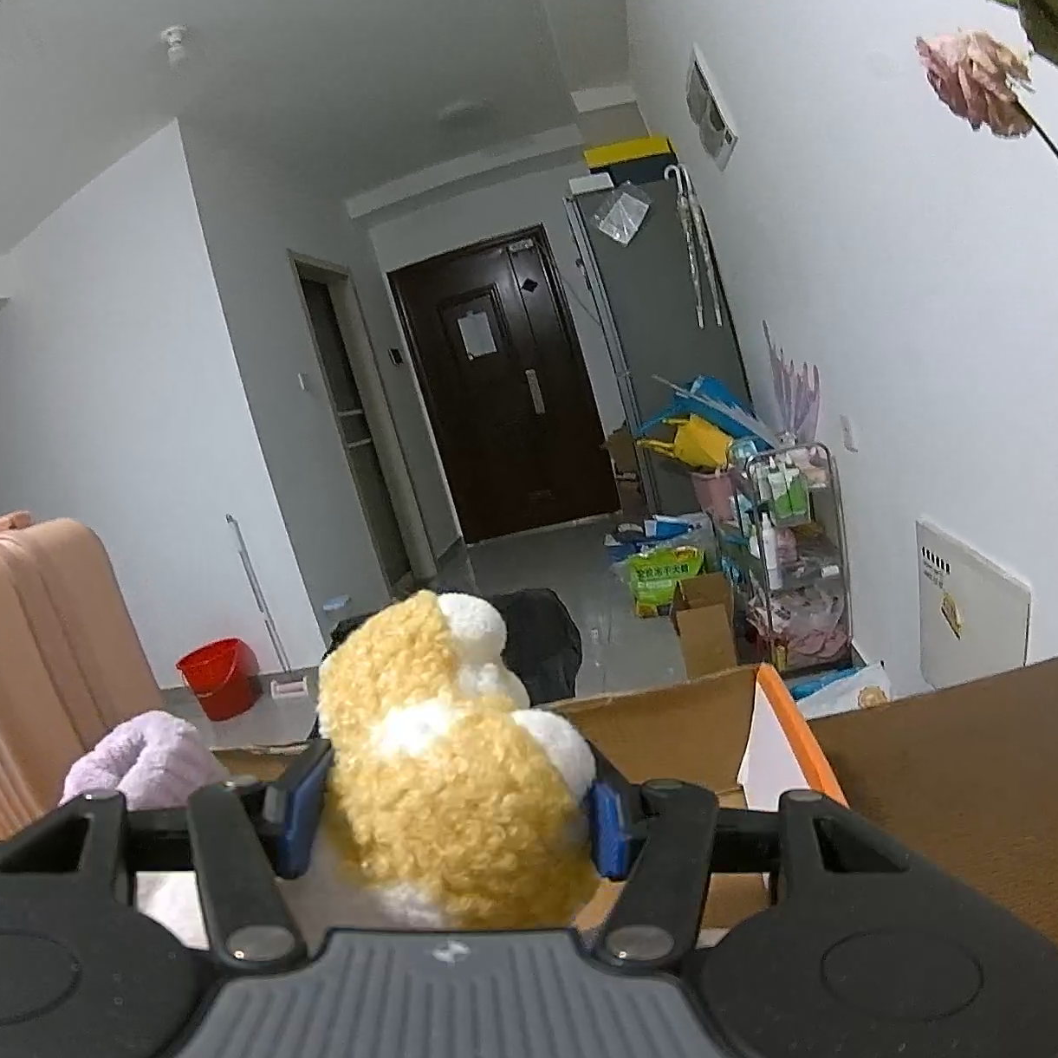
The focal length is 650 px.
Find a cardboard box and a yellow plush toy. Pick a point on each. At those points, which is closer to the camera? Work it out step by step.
Cardboard box: pixel (704, 619), depth ≈ 183.6 cm
Yellow plush toy: pixel (453, 815), depth ≈ 10.3 cm
Depths: 10.3 < 183.6
Closer to the camera: yellow plush toy
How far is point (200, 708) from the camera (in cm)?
300.1
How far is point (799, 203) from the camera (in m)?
1.151
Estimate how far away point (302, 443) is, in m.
2.948
